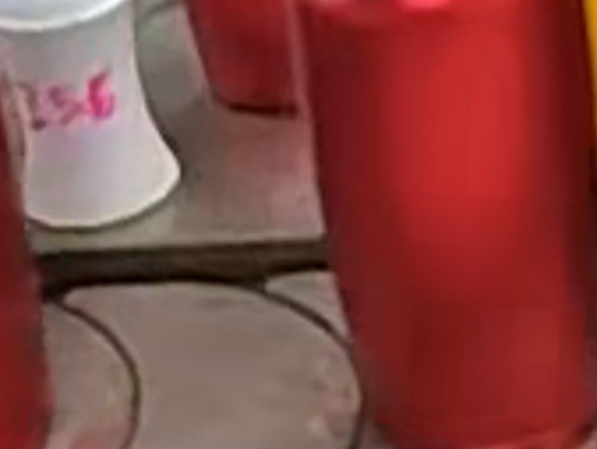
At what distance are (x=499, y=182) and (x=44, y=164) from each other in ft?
0.794

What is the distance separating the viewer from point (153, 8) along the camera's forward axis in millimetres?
917

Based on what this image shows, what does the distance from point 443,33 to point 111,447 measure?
18.9 centimetres

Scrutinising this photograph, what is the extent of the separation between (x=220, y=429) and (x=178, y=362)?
0.139ft

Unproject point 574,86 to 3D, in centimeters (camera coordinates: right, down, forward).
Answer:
(7.7, -3.8, 55.9)

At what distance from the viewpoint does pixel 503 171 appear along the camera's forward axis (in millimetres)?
560

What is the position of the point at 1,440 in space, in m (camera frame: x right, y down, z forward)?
(-0.094, 0.068, 0.640)

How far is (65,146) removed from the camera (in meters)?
0.743

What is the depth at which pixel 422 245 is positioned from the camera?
56.8 centimetres

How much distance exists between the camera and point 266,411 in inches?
25.76

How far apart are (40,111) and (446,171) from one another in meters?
0.216

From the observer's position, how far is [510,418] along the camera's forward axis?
0.591 m

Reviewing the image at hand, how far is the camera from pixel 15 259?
629 mm

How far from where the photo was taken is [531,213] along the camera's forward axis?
56.6 centimetres

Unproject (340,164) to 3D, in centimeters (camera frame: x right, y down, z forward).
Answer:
(1.2, -1.7, 57.3)

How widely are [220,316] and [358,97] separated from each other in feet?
0.546

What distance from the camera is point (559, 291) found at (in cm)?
58.0
